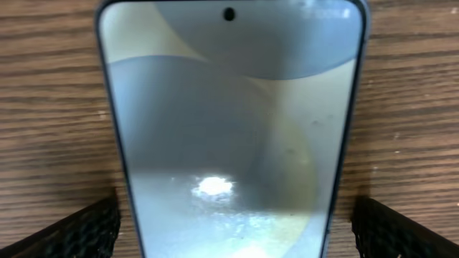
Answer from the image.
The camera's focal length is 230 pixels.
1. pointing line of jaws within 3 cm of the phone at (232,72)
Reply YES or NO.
NO
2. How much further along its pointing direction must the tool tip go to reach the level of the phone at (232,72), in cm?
About 0.6 cm, forward only.
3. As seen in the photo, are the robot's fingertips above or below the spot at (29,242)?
The robot's fingertips appear above the spot at (29,242) in the photo.
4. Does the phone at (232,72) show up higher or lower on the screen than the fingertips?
The phone at (232,72) is higher in the photo.
